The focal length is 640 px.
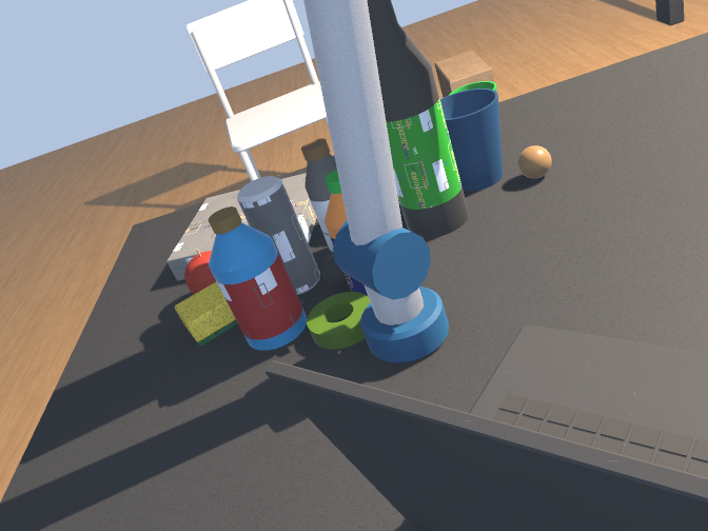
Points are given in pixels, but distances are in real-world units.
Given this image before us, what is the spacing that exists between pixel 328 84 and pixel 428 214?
0.29m

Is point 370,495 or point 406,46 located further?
point 406,46

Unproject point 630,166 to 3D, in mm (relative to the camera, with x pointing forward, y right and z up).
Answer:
(751, 321, 115)

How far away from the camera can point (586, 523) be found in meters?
0.27

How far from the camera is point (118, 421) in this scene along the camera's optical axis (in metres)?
0.65

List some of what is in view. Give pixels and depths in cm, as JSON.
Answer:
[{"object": "cup", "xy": [475, 136], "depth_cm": 77.1}, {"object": "can", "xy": [282, 227], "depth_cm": 69.8}, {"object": "ball", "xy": [534, 161], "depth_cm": 77.2}]

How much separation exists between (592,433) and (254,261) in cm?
33.7

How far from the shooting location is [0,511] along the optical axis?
0.59 m

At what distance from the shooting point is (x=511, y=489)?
0.28 metres

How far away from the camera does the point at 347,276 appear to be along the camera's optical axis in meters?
0.68

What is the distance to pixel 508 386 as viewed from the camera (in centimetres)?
51.2

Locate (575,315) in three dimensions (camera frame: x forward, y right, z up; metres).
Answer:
(0.573, 0.197, -0.044)

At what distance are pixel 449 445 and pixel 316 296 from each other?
46.4 cm

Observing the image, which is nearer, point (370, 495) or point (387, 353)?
point (370, 495)

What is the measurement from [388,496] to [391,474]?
59 mm

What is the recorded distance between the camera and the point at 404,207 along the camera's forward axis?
75.6 centimetres

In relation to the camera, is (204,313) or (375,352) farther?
(204,313)

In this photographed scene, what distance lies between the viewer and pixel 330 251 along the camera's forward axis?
78.5 cm
